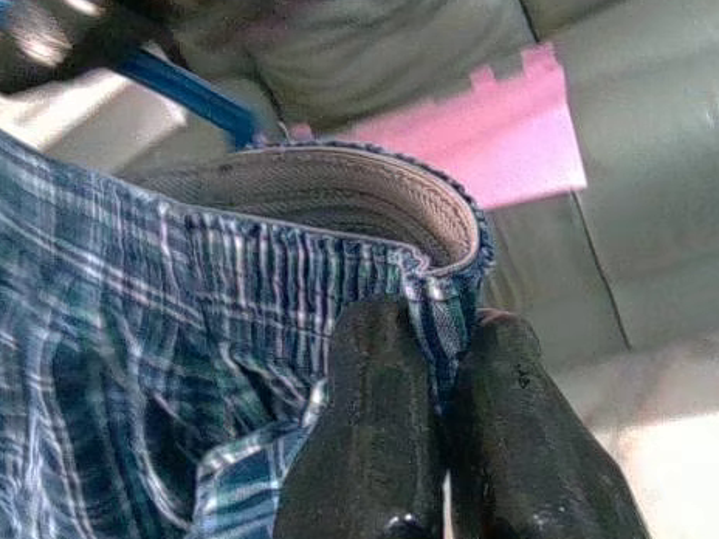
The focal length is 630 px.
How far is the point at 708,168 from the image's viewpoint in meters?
0.67

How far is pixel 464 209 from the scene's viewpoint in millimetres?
101

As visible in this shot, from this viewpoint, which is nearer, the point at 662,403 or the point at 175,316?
the point at 175,316

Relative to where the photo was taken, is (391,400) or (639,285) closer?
(391,400)

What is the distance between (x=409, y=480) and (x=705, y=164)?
73.2 cm

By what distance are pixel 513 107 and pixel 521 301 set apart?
0.28 meters

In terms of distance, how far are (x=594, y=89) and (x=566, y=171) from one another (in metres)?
0.17

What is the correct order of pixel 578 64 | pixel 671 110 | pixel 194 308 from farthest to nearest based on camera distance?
pixel 578 64, pixel 671 110, pixel 194 308

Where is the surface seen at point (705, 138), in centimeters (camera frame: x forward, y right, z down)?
(66.7, 37.6, -14.2)

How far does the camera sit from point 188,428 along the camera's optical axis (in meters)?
0.15

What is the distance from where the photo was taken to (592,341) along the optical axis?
0.91 metres

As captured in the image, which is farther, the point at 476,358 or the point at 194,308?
the point at 194,308

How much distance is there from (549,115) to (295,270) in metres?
0.77

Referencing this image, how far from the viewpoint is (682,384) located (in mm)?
908

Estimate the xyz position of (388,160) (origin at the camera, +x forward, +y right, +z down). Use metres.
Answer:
(0.127, 0.006, -0.022)

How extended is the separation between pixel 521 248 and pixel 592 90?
24.5cm

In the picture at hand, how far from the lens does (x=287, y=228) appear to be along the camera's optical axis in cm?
13.0

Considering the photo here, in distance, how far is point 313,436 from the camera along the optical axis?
0.222 feet

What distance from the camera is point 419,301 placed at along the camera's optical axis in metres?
0.08

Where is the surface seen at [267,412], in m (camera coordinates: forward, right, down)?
(0.140, -0.021, 0.033)

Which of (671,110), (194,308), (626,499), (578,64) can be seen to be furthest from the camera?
(578,64)

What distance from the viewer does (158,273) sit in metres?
0.15

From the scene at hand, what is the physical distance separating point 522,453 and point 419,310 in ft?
0.08
